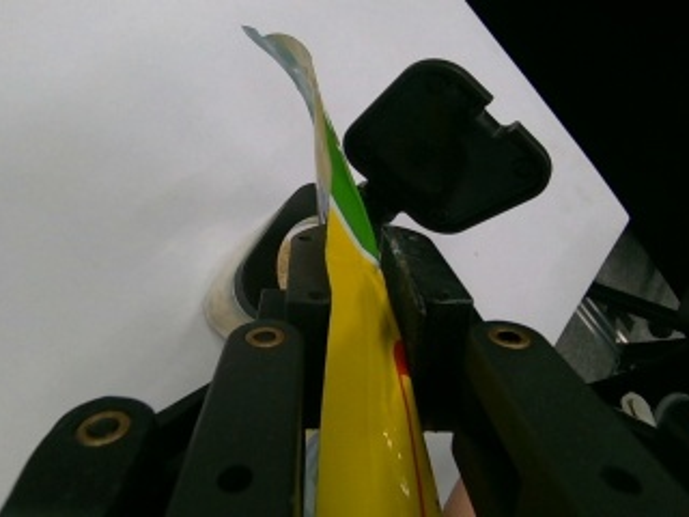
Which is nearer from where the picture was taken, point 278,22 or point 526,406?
point 526,406

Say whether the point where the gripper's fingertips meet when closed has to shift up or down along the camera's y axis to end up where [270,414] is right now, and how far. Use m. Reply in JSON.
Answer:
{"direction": "down", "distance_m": 0.018}

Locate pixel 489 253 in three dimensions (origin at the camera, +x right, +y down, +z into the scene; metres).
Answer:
(0.116, -0.004, 0.386)

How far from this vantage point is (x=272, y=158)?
312 millimetres

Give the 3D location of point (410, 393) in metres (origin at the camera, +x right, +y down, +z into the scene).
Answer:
(0.011, 0.023, 0.080)

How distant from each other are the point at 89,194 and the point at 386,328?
22.5 centimetres

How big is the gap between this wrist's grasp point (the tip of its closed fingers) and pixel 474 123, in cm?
10.0

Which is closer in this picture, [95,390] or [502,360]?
[502,360]

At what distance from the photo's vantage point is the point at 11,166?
0.766ft

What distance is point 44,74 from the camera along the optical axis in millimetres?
253

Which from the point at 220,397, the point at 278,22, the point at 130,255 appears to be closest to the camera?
the point at 220,397

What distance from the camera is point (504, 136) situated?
180 mm

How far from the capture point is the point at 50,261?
9.13 inches

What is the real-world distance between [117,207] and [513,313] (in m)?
0.300

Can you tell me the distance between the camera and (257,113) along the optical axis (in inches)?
12.38

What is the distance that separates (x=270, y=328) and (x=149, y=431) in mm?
25

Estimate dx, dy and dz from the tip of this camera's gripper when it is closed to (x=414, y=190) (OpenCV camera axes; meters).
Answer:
(0.031, -0.034, 0.109)

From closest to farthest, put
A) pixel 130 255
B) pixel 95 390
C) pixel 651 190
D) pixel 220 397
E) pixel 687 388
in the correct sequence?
1. pixel 220 397
2. pixel 95 390
3. pixel 130 255
4. pixel 687 388
5. pixel 651 190

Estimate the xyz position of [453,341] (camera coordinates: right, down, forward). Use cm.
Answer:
(1.8, 1.4, 8.2)

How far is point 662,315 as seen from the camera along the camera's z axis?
137.1cm

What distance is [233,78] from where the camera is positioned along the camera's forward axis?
31.2cm

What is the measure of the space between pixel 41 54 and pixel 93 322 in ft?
0.517

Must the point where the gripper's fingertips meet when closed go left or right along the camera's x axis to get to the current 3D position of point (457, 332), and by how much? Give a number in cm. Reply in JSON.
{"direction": "right", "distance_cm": 1.8}

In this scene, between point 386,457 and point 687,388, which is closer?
point 386,457

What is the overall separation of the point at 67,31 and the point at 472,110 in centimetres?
24.3

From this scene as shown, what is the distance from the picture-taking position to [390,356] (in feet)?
0.275

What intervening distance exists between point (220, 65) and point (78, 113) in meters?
0.099
